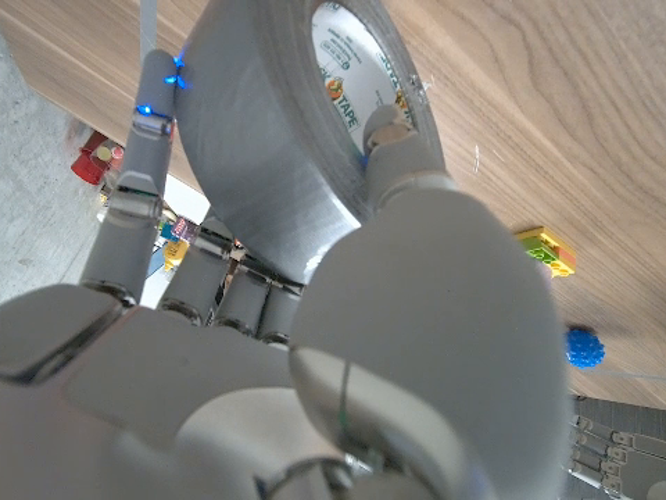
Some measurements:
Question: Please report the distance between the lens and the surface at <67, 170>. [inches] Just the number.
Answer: 31.2

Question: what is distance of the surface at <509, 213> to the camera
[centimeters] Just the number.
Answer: 43.1

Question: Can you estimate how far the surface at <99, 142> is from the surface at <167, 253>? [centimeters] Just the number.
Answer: 55.1

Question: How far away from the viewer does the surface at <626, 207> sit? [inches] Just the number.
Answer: 14.8

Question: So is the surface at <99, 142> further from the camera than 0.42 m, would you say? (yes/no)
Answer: Yes.

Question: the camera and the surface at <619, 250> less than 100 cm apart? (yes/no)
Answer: Yes.

